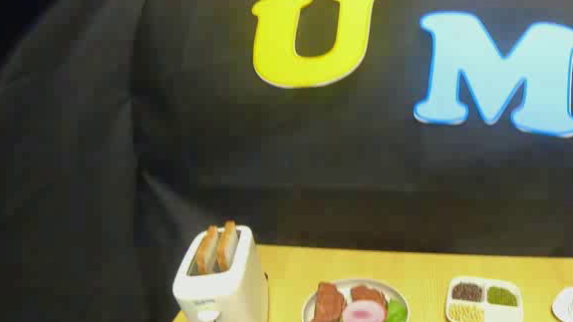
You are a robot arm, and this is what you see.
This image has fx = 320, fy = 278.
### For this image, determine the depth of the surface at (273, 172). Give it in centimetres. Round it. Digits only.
70

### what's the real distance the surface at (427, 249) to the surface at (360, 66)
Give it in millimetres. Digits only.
473

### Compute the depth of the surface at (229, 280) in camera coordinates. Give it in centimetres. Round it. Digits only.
42

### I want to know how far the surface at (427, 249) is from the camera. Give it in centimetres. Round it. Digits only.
63

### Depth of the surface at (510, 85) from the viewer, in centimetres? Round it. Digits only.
48

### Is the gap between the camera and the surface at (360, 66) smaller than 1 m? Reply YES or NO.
YES

